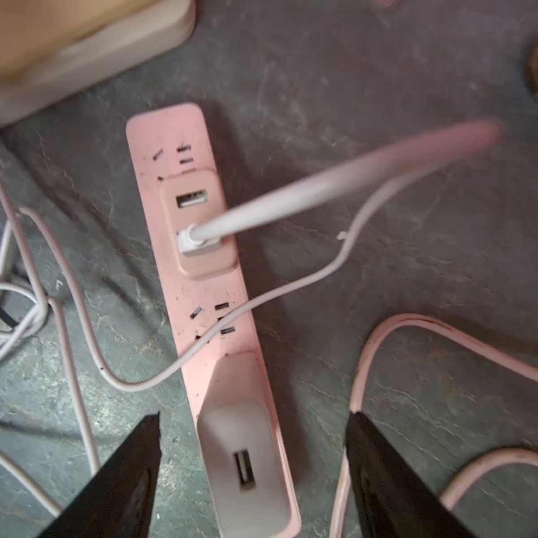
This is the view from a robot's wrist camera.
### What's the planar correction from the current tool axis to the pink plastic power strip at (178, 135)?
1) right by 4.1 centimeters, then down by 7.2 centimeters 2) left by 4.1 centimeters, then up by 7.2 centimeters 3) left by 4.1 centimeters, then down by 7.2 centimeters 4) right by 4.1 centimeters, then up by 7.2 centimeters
2

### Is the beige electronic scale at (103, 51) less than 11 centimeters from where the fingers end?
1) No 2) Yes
1

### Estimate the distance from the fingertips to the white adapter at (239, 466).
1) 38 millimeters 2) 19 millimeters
2

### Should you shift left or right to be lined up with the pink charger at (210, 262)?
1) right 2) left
2

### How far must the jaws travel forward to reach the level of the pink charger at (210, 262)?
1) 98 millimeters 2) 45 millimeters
2

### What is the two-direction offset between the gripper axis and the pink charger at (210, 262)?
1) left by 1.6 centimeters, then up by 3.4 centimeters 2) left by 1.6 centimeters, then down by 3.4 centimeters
1

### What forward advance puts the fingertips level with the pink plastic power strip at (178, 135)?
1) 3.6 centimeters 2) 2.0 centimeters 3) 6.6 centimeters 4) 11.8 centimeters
4

